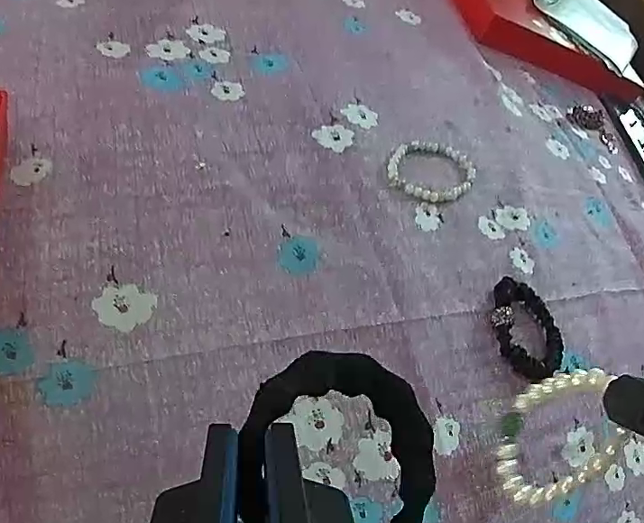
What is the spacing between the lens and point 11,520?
0.16m

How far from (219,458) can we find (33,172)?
0.669 feet

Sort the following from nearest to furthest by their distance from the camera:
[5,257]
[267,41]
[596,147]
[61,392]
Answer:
[61,392], [5,257], [267,41], [596,147]

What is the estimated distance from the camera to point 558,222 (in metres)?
0.38

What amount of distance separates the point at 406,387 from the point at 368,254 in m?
0.16

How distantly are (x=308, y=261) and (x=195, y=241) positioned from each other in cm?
5.7

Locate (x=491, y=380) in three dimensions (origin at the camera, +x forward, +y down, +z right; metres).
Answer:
(0.275, 0.060, 0.089)

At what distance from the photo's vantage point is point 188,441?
0.20 m

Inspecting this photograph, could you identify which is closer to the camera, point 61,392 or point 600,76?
point 61,392

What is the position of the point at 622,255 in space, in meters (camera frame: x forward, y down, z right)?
(0.390, -0.008, 0.237)

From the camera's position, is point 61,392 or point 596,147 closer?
point 61,392

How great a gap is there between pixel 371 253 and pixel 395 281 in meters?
0.02

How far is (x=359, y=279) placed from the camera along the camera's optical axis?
279 mm

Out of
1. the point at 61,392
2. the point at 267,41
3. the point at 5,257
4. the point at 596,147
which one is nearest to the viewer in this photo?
the point at 61,392

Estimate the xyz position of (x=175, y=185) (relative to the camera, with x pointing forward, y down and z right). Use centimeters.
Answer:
(27.0, -3.9, -7.3)

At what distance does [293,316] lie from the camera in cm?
25.3

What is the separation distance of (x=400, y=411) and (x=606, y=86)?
1.845 ft

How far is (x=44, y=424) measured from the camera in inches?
7.26

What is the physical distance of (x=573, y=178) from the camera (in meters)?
0.42

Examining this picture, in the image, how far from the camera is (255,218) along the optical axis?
10.90 inches

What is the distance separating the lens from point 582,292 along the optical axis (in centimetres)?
34.5

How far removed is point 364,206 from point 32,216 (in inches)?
6.91

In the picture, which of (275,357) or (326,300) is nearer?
(275,357)
